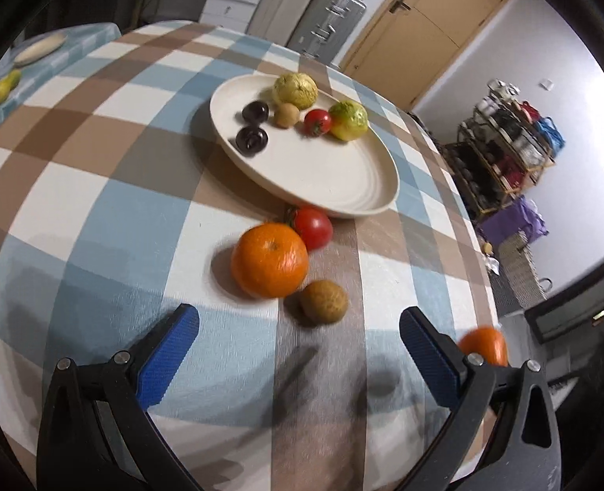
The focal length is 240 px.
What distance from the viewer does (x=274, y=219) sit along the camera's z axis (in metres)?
0.199

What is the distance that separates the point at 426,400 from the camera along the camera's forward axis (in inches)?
7.09

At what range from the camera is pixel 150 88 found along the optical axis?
0.664ft

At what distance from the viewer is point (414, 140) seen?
1.625 ft

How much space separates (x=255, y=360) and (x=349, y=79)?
2.156 ft

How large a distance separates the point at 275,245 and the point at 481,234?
1210 mm

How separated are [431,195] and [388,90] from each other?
2859 millimetres

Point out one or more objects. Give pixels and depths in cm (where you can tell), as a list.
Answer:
- red tomato [312, 227]: 17.5 cm
- small plate [40, 49]
- cream plate [325, 179]: 24.7 cm
- shoe rack [510, 148]
- small brown fruit [324, 302]: 15.4 cm

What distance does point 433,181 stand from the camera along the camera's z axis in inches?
16.48

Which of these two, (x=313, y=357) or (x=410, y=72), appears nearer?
(x=313, y=357)

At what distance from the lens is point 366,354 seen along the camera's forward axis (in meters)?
0.178

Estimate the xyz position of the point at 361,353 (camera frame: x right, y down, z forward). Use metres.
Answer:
(0.048, 0.087, 0.176)

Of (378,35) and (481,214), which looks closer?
(481,214)

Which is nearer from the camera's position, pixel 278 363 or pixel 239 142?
pixel 278 363

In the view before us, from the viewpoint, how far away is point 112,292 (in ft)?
0.375

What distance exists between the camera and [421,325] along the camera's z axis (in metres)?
0.094

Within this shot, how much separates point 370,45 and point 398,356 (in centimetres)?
289.9

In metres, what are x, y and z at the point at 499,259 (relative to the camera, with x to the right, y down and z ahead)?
(1.046, 0.084, 0.962)
